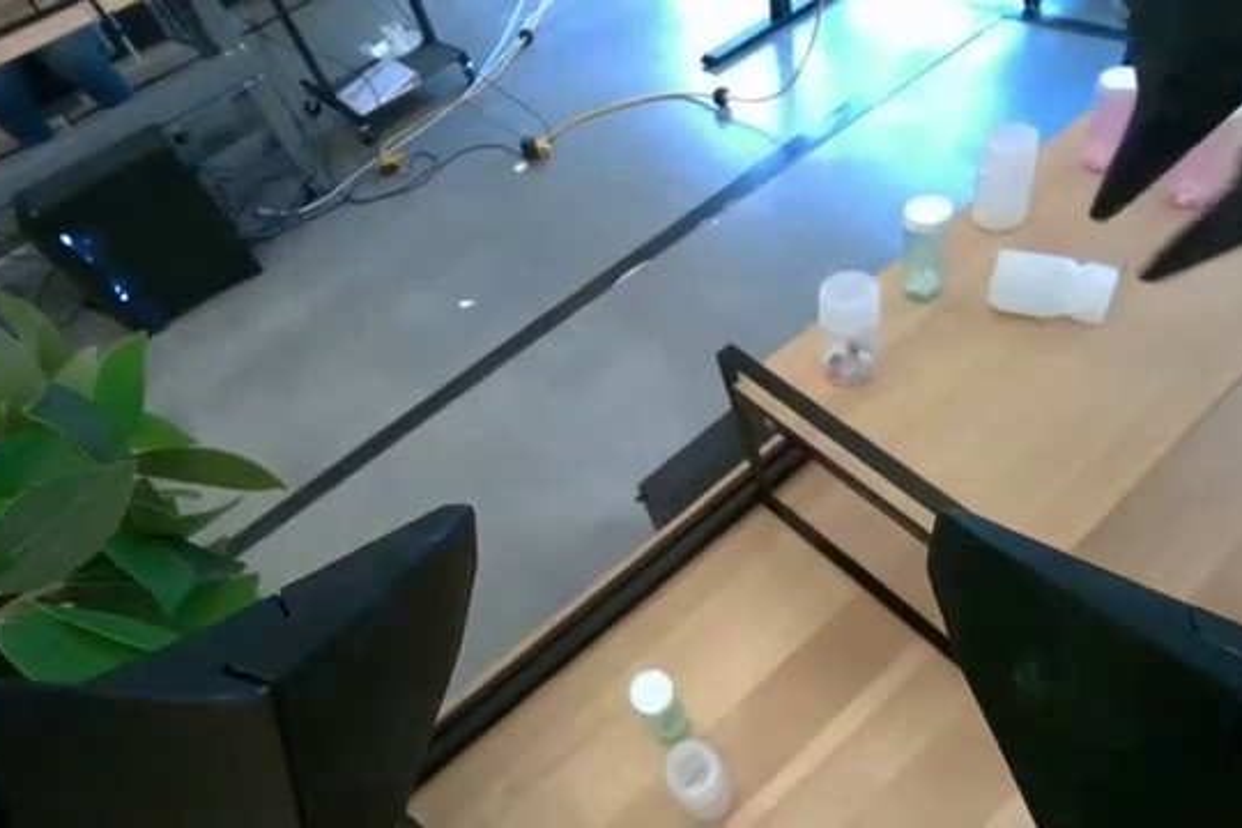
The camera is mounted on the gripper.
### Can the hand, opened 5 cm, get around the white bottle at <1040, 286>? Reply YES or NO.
YES

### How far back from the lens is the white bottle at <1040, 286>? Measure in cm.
roughly 42.7 cm

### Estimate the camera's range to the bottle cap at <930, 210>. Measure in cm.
roughly 42.2 cm

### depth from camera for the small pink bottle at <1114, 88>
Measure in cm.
roughly 48.3 cm

